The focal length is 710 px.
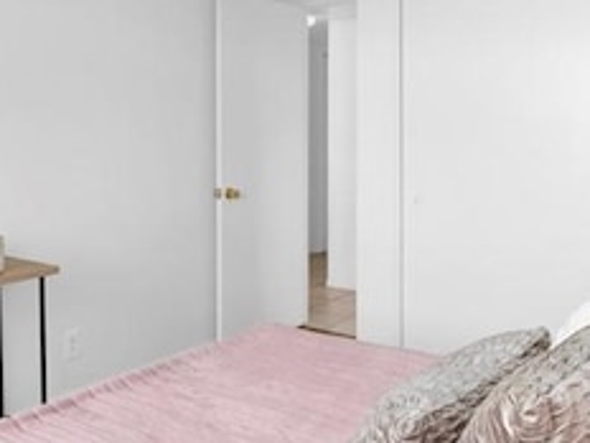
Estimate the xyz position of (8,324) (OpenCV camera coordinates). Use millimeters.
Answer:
(-1245, 429, 3114)

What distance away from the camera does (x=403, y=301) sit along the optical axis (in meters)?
3.49

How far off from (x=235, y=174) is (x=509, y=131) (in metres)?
1.62

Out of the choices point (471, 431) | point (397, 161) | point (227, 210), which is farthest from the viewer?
point (227, 210)

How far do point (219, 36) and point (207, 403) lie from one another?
8.10ft

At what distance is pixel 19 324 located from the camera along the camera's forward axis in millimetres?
3159

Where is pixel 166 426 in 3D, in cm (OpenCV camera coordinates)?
(-31, 48, 176)

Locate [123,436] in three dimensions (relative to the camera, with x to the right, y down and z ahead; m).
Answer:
(-0.40, 0.48, 1.69)

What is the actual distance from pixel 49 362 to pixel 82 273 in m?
0.42

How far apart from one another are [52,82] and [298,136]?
69.8 inches

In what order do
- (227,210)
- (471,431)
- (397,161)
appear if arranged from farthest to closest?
1. (227,210)
2. (397,161)
3. (471,431)

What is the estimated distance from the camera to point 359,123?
3.55 metres

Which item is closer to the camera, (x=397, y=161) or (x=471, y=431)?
(x=471, y=431)

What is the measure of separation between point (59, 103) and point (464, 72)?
1.87 metres

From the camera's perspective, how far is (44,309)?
10.1 feet

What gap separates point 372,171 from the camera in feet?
11.5

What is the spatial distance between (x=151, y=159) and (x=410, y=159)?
1348 mm

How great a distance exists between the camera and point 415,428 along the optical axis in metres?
1.17

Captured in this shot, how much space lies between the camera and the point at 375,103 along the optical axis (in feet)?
11.3

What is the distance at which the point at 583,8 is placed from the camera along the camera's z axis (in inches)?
114

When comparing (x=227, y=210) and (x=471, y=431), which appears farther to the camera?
(x=227, y=210)

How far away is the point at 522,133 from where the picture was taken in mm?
3093
